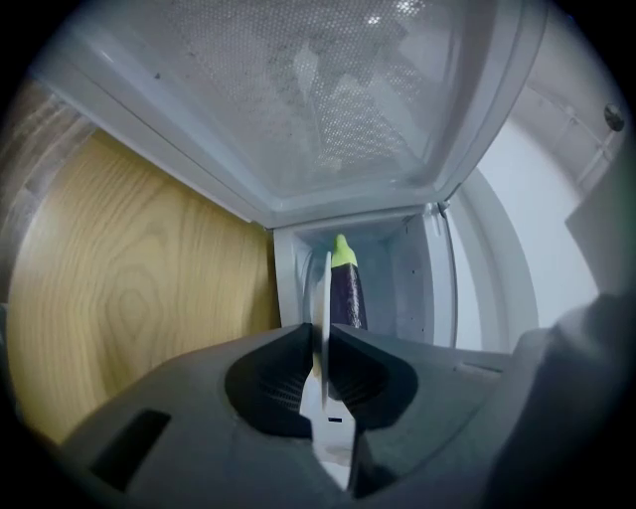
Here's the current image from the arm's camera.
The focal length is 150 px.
Depth-wise, of the surface at (216, 135) and the surface at (229, 214), the nearer is the surface at (216, 135).
Between the surface at (216, 135) and the eggplant at (347, 294), the distance is 15.9cm.
Depth-wise, the surface at (440, 249) exceeds the surface at (245, 137) by 8.0cm.
